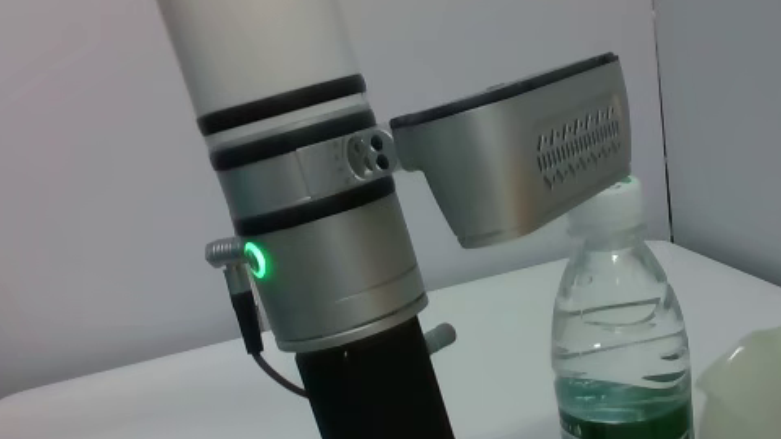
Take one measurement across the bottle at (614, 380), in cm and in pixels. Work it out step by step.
Real size: about 5.8 cm
Endpoints: (555, 387), (689, 373)
Apparent size = sqrt((689 - 555)^2 + (387 - 373)^2) = 135 px
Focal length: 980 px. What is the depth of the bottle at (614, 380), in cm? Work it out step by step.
Distance = focal length * real size / apparent size = 980 * 5.8 / 135 = 42.1 cm
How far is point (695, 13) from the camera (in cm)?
83.2
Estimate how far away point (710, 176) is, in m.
0.88
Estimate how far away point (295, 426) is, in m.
0.66
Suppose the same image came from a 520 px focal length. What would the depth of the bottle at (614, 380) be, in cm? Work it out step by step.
Distance = focal length * real size / apparent size = 520 * 5.8 / 135 = 22.3 cm
